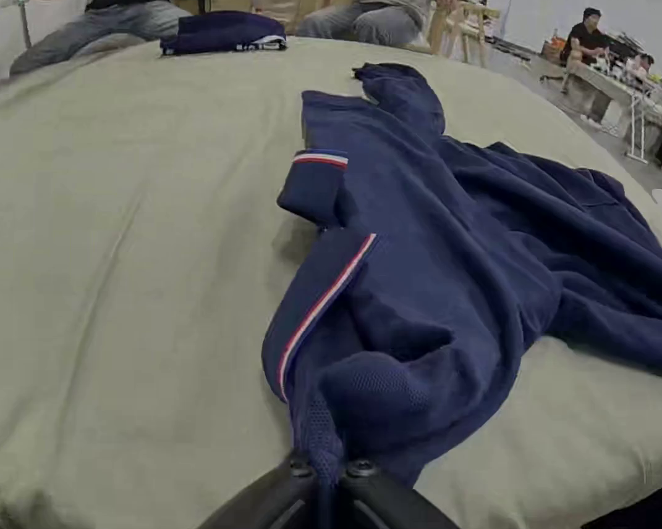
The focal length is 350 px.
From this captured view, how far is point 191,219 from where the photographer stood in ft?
0.96

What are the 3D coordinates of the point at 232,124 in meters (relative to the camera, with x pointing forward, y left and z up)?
(0.430, 0.129, 0.185)

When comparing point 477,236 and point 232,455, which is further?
point 477,236

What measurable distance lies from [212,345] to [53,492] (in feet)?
0.45

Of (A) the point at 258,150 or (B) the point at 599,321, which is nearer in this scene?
(B) the point at 599,321

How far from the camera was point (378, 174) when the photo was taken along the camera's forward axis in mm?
283

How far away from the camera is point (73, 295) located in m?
0.22

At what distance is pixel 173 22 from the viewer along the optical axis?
36.77 inches

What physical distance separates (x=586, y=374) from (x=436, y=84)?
0.68 m

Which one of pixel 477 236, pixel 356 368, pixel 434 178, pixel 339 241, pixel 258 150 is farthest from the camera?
pixel 258 150

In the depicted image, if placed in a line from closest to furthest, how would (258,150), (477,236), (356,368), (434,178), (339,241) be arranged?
(356,368) < (339,241) < (477,236) < (434,178) < (258,150)

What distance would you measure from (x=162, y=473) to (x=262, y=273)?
0.505 feet

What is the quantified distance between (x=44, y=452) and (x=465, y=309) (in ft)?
0.89

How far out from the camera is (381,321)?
0.18m

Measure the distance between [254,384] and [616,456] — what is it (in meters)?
0.26

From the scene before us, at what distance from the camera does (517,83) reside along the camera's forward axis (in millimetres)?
970

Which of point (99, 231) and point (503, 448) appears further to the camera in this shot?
point (99, 231)

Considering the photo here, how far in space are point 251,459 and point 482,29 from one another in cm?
365.7

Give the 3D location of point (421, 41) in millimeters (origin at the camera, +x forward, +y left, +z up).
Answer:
(1343, -398, 1002)

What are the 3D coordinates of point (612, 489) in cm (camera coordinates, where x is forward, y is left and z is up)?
(15.2, -19.1, -14.6)

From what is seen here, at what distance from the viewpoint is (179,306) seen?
0.751 feet

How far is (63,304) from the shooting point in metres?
0.22

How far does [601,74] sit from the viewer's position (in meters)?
2.73
